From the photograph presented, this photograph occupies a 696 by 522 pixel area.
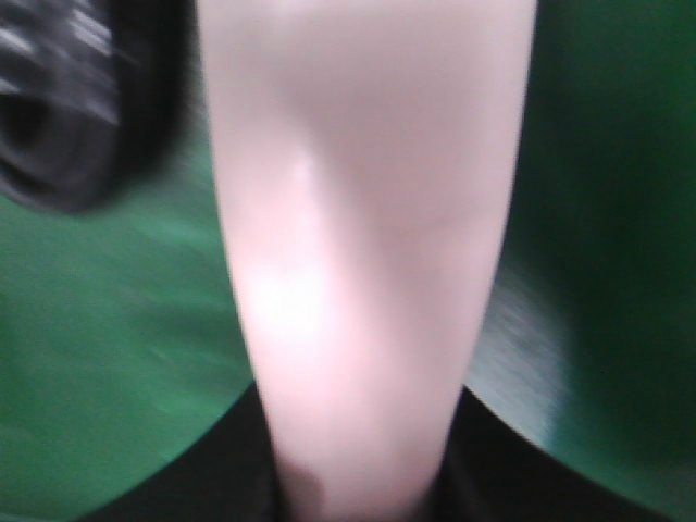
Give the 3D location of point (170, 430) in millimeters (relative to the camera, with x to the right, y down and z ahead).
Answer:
(-57, 61, 174)

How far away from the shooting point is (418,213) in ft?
0.236

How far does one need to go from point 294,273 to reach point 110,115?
75 millimetres

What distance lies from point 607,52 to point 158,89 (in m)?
0.105

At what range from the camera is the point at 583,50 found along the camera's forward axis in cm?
12.7

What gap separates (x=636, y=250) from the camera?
5.87 inches

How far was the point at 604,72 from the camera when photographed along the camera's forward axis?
12.9 cm

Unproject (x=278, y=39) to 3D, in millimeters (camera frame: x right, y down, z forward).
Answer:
(-9, -25, 67)

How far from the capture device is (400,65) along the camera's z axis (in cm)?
6.5

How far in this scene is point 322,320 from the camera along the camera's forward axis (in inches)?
2.95

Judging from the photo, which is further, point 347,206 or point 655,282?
point 655,282

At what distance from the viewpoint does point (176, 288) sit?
0.499 ft

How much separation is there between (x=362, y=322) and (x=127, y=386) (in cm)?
12.1

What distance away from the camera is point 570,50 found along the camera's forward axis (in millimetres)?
127

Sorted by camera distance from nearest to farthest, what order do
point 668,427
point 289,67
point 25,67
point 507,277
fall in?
point 289,67, point 25,67, point 507,277, point 668,427

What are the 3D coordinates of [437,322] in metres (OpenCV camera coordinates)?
(0.013, 0.012, 0.077)

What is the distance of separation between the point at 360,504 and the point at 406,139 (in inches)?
2.11

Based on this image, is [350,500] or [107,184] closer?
[350,500]

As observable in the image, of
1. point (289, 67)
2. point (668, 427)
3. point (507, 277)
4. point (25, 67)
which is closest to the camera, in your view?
point (289, 67)

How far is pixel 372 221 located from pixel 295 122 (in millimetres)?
16

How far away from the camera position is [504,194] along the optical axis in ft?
0.273

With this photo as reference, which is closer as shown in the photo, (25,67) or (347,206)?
(347,206)

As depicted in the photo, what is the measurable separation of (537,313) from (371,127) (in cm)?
11.0
